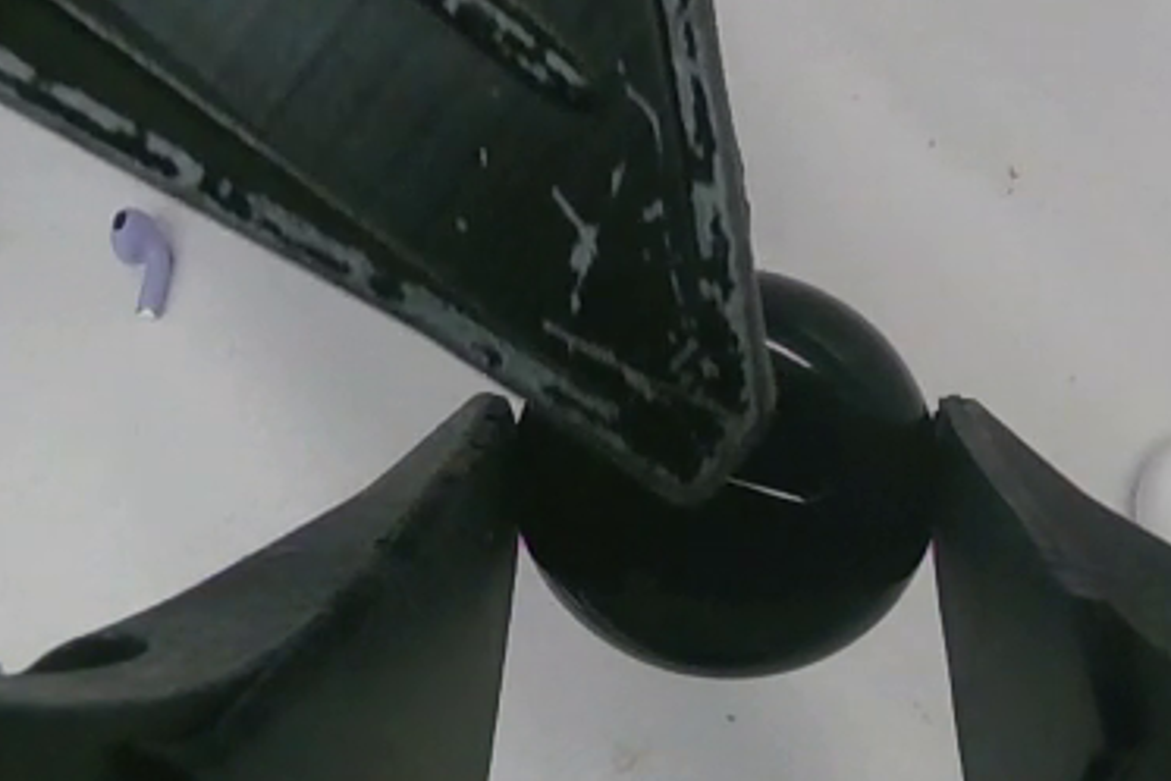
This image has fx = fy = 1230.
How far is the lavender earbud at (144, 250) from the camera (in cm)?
36.0
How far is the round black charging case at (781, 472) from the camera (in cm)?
14.0
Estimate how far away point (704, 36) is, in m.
0.097
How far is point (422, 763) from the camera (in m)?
0.099
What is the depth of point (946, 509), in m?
0.136
